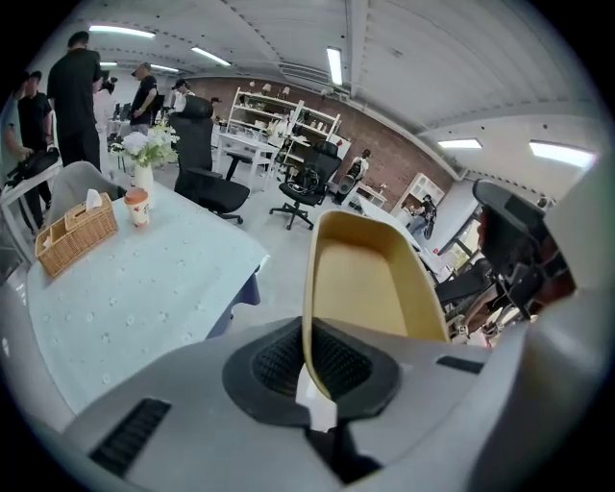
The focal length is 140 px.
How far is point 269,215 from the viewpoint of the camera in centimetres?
196.0

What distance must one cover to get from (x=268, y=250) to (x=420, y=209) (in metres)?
3.87

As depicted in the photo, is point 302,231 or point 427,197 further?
point 427,197

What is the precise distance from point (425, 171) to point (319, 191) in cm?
378.4

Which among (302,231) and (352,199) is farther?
(352,199)

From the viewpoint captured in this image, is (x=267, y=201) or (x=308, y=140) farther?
(x=308, y=140)

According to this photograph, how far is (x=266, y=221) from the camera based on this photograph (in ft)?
6.03

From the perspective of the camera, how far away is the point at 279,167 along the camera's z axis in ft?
11.92

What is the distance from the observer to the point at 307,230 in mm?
2084

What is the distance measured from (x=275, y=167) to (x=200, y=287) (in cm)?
402.6

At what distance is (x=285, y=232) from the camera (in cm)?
183.5

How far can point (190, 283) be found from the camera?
31.5 cm

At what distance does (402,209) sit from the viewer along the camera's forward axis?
3.61 metres

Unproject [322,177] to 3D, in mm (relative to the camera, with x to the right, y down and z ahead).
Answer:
(208, -931, 1826)

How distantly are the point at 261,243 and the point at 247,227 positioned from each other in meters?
0.29

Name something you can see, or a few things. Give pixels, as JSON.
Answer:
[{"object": "container", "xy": [370, 289]}]

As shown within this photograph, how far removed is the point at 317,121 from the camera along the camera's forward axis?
9.838 ft

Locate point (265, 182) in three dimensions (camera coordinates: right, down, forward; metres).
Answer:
(-0.741, -1.165, 2.434)
